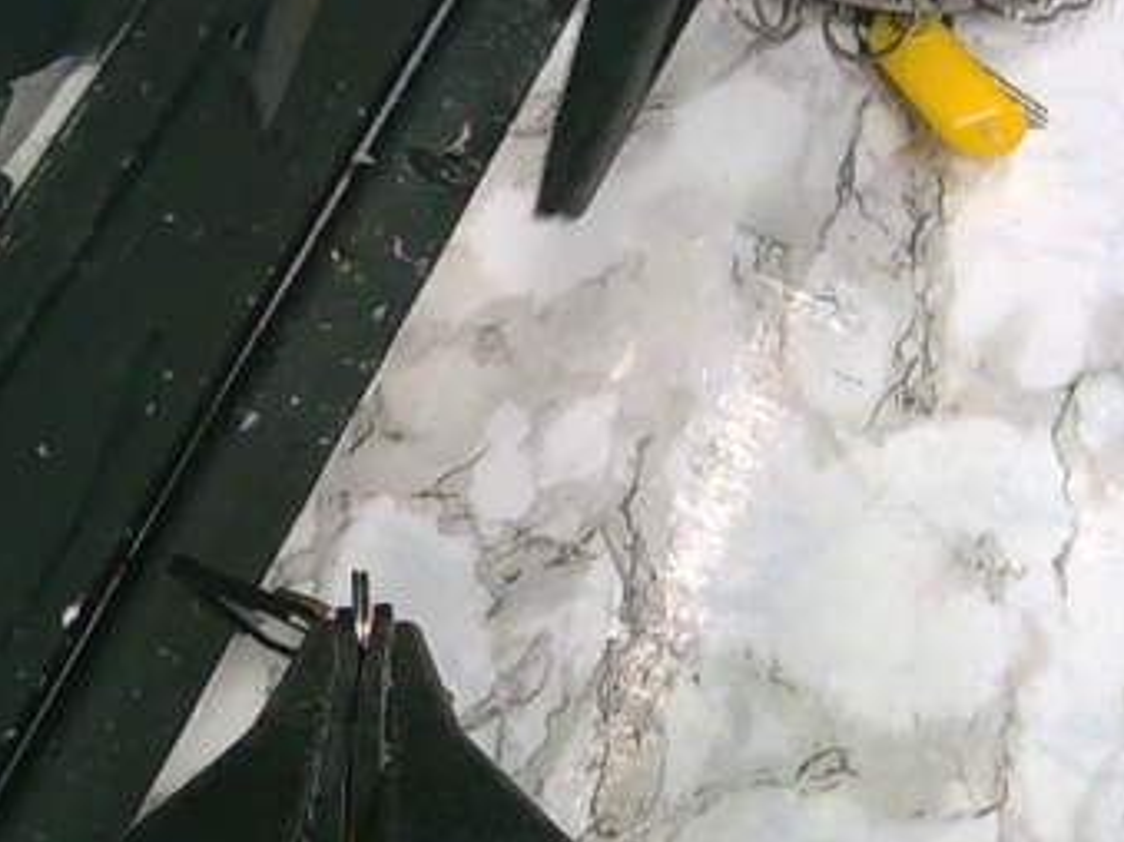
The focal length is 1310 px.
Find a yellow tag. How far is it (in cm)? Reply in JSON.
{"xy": [976, 111], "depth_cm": 31.3}
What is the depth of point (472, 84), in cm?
31.9
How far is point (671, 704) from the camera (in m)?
0.273
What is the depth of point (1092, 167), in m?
0.326
